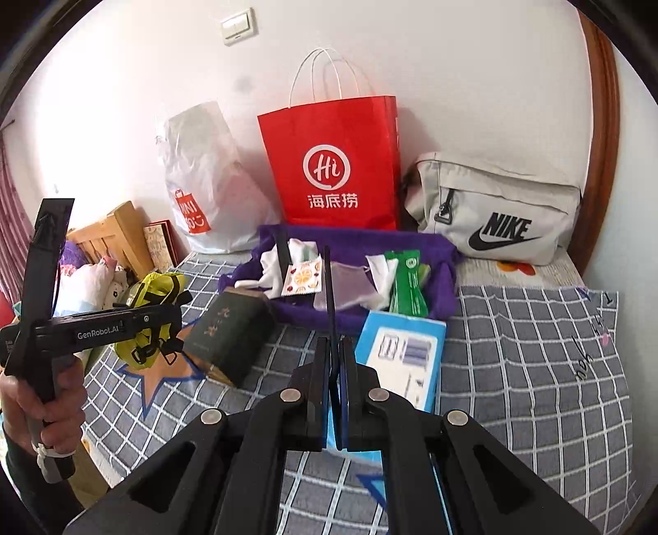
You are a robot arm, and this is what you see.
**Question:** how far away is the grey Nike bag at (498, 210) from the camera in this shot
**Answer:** The camera is 34 cm from the grey Nike bag at (498, 210).

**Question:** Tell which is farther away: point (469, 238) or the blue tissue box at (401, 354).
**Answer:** That's point (469, 238).

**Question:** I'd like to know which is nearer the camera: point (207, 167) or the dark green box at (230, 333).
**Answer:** The dark green box at (230, 333), I think.

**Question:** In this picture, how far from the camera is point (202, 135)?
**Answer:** Roughly 35 cm from the viewpoint.

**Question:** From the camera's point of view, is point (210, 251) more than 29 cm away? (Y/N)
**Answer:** Y.

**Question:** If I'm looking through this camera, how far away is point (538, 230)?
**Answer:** Maybe 33 cm.

